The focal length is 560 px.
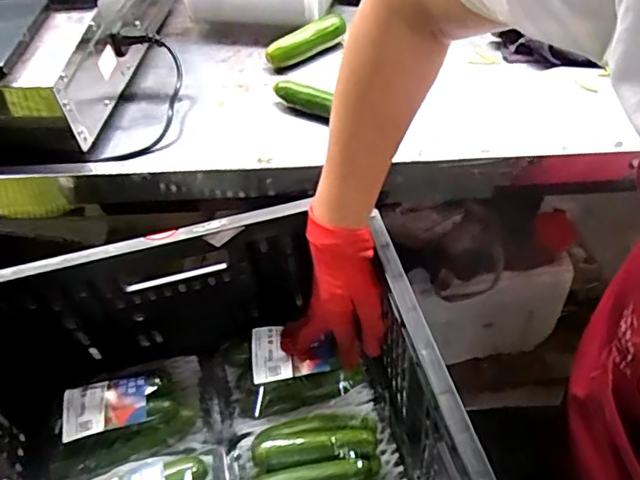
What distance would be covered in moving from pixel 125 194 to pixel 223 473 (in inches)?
12.04

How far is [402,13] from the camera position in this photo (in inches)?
14.40

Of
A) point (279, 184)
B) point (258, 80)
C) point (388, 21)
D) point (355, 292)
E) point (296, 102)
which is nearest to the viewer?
point (388, 21)

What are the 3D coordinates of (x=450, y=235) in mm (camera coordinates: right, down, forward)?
(214, -9, 888)

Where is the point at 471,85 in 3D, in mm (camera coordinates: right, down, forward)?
(194, -196, 686)

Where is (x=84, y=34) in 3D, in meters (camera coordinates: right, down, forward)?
(-0.259, -0.230, 0.629)

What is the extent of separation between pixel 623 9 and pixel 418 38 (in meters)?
0.175

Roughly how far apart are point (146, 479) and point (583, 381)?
432 mm

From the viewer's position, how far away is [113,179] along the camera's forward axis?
0.582 m

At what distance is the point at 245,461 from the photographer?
1.882ft

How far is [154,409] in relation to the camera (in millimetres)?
579

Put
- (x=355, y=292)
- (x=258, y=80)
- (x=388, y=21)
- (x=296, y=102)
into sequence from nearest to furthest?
(x=388, y=21), (x=355, y=292), (x=296, y=102), (x=258, y=80)

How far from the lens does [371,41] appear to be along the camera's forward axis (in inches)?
15.02

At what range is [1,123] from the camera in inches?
25.82

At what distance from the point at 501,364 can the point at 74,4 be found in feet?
2.907

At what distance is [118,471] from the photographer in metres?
0.565

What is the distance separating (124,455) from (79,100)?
411 mm

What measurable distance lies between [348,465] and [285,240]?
0.718ft

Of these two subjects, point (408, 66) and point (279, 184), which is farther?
point (279, 184)

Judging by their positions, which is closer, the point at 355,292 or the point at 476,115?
the point at 355,292

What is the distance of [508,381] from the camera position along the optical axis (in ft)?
3.345

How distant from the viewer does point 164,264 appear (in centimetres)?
54.3
